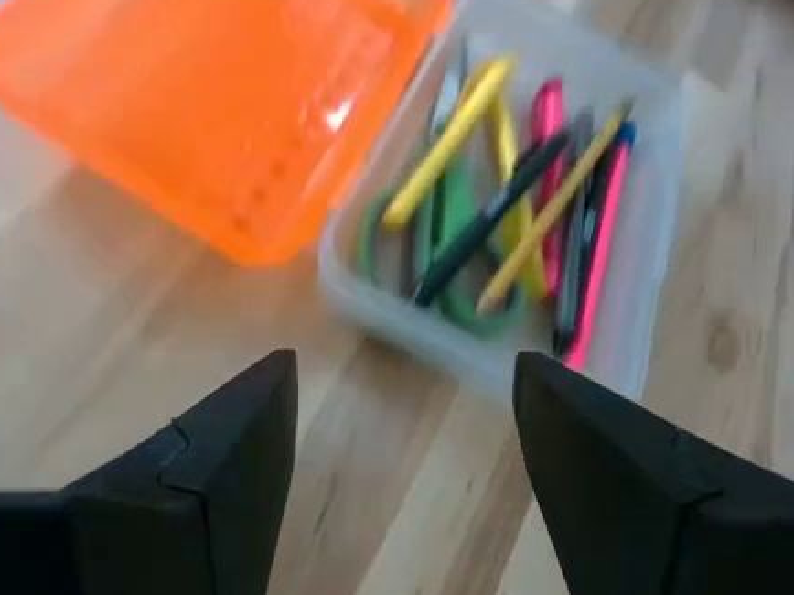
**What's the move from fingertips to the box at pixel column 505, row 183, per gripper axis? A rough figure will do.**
2 inches right, 0 inches up and 7 inches forward from the fingertips.

